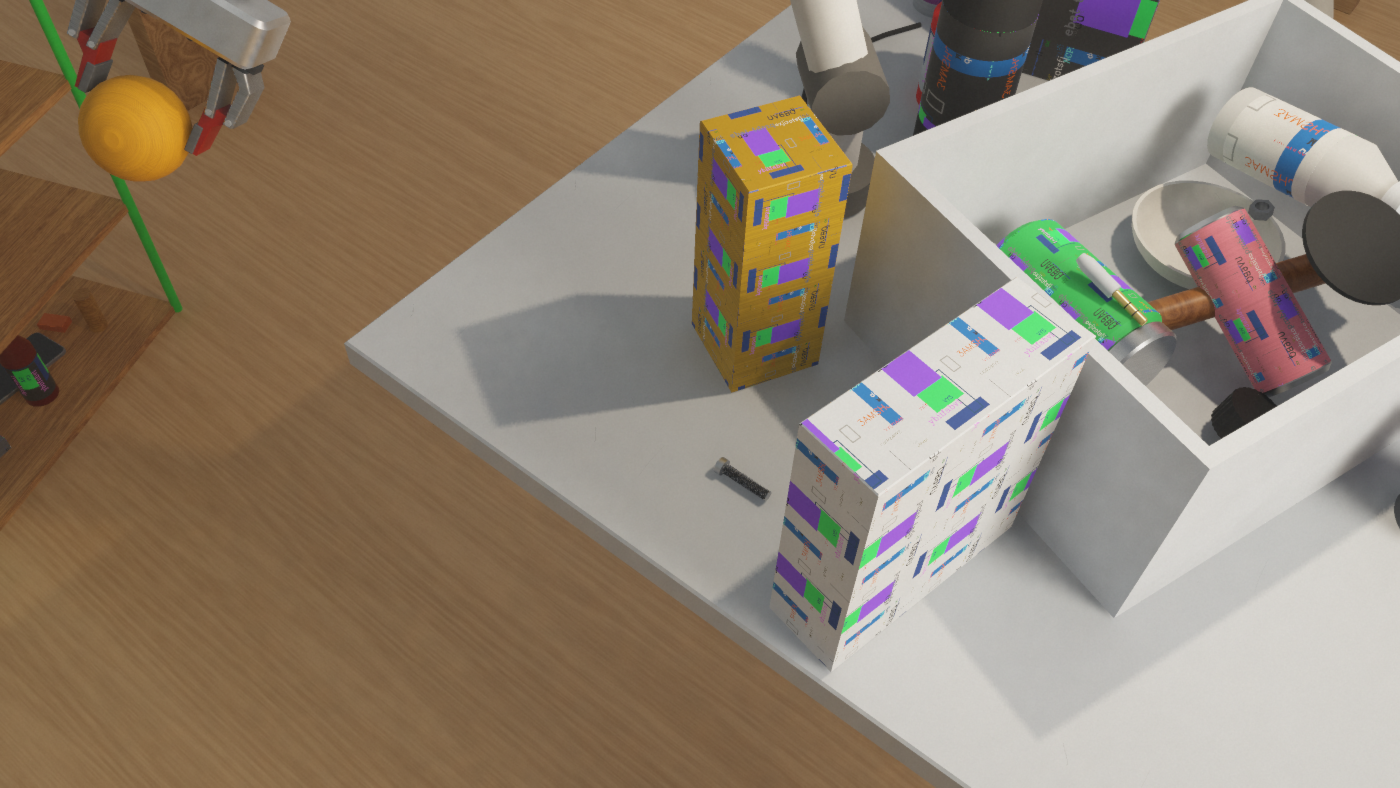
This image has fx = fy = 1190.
From the lens, the coaster seen at x=1355, y=246 is about 0.808 metres away.
Of the bolt seen at x=741, y=478 and the nut seen at x=1261, y=210, the more remote from the camera is the nut.
The point at x=631, y=768 is at a depth of 1.601 metres.
